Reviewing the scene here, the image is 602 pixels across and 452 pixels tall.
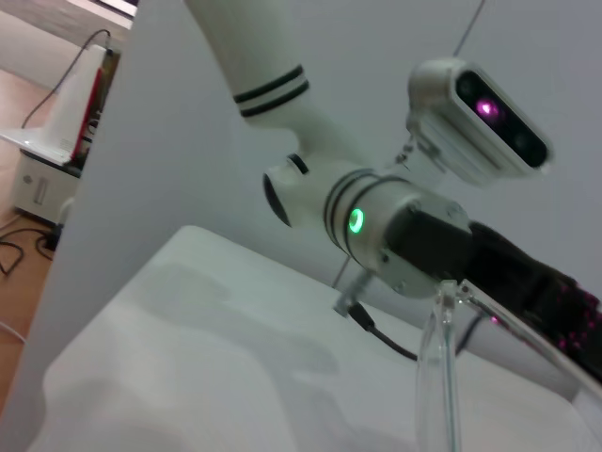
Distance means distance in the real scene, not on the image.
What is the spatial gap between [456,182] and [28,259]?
1.501 metres

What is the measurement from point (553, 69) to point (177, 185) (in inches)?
19.78

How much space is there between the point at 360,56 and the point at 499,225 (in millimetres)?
289

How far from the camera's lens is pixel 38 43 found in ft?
14.044

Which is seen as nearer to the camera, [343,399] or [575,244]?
[343,399]

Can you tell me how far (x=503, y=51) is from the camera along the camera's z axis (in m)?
0.692

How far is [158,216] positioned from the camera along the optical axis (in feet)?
2.622

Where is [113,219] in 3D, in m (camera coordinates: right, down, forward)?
(-0.274, -0.012, 0.808)

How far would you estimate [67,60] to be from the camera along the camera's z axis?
13.899 ft

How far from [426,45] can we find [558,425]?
48.8cm

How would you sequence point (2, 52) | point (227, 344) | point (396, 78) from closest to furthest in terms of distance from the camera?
point (227, 344) → point (396, 78) → point (2, 52)

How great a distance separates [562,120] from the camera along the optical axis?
2.356 ft

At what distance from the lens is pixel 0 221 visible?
6.247ft

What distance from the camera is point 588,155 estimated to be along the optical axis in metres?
0.732

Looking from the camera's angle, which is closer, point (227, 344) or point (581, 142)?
point (227, 344)

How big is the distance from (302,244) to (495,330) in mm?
299

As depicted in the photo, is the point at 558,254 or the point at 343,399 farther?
the point at 558,254

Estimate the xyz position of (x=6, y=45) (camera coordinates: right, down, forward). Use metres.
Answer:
(-2.024, -1.226, 3.861)

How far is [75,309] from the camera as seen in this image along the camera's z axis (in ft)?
2.836

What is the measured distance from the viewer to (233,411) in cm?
45.0

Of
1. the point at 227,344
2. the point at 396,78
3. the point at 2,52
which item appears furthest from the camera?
the point at 2,52

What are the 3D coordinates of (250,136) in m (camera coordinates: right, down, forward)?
(-0.075, -0.121, 0.750)

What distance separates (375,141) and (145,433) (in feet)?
1.557
